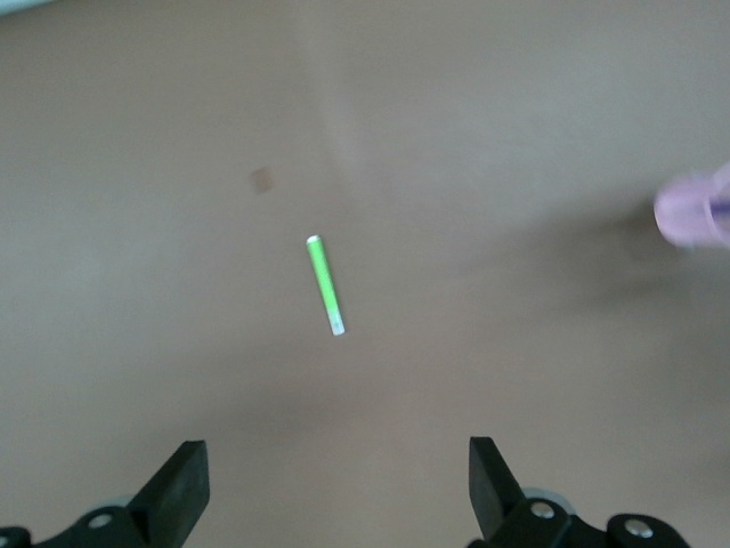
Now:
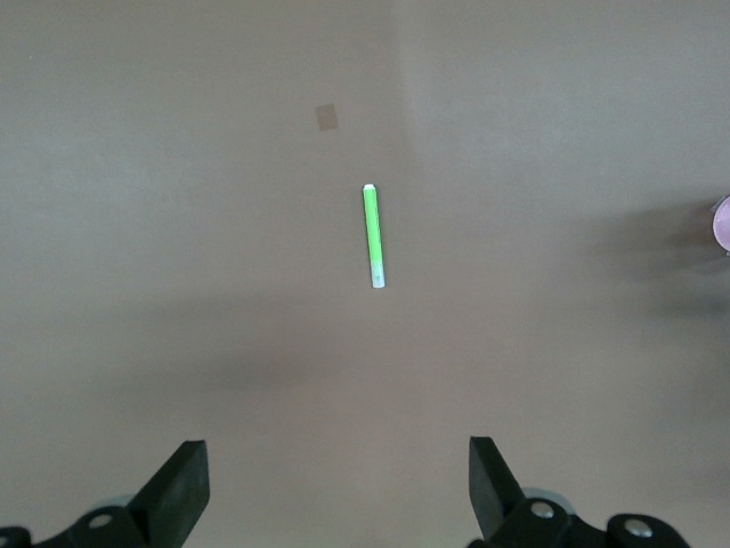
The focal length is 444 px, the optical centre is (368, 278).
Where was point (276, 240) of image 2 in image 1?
[233, 304]
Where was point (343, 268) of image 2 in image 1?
[302, 321]
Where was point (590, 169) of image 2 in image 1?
[523, 186]
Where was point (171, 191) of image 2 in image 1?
[127, 273]
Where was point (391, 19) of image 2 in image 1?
[307, 81]
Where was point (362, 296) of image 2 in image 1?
[325, 344]
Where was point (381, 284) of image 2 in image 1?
[341, 331]
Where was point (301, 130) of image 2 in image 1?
[240, 197]
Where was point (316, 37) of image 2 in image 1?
[240, 109]
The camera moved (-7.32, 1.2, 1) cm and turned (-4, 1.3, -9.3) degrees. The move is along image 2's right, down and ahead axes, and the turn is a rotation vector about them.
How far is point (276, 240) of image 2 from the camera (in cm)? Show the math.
In image 1: (233, 304)
Lens distortion: small
Without the rotation = (233, 304) rotated by (4, -1.3, 9.3) degrees = (222, 250)
Shift in x = 222 − 276 = -54 px
Pixels from centre = 222 − 368 = -146 px
Depth = (focal length × move right − pixels from centre × move ahead) ÷ shift = (444 × (-7.32) − (-146) × 1) ÷ (-54) = (-3250.08 − (-146)) ÷ (-54) = -3104.08 ÷ (-54) = 57.5 cm
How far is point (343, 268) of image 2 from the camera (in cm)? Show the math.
In image 1: (302, 321)
Lens distortion: small
Without the rotation = (302, 321) rotated by (4, -1.3, 9.3) degrees = (288, 278)
Shift in x = 288 − 343 = -55 px
Pixels from centre = 288 − 368 = -80 px
Depth = (focal length × move right − pixels from centre × move ahead) ÷ shift = (444 × (-7.32) − (-80) × 1) ÷ (-55) = (-3250.08 − (-80)) ÷ (-55) = -3170.08 ÷ (-55) = 57.6 cm
